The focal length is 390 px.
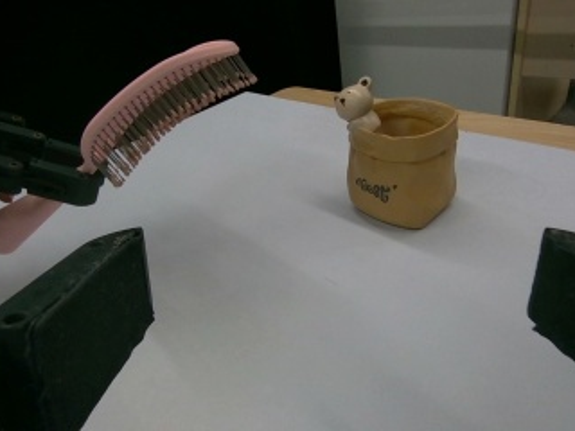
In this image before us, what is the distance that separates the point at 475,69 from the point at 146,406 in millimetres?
1494

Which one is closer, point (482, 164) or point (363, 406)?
point (363, 406)

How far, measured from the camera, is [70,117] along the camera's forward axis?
1.05 m

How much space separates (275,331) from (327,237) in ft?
0.31

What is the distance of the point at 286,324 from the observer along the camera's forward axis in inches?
9.58

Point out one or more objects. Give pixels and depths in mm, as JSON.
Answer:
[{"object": "hairbrush", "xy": [160, 88], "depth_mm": 220}]

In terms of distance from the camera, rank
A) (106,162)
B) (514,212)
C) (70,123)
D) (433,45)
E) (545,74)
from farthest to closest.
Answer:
(433,45), (545,74), (70,123), (514,212), (106,162)

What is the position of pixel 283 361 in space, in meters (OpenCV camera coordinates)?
(-0.002, 0.083, 0.222)

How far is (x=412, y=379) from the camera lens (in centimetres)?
19.6

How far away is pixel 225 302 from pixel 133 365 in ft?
0.22

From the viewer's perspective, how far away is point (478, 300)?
0.23 m

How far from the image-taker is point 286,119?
1.768ft

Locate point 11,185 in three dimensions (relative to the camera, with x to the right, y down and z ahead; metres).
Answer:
(-0.162, -0.017, 0.234)

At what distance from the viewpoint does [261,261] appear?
30.0 centimetres

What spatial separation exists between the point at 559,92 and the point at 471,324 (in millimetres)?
1823

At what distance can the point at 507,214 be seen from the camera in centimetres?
28.5

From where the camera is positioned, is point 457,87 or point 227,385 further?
point 457,87

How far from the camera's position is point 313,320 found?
0.24 metres
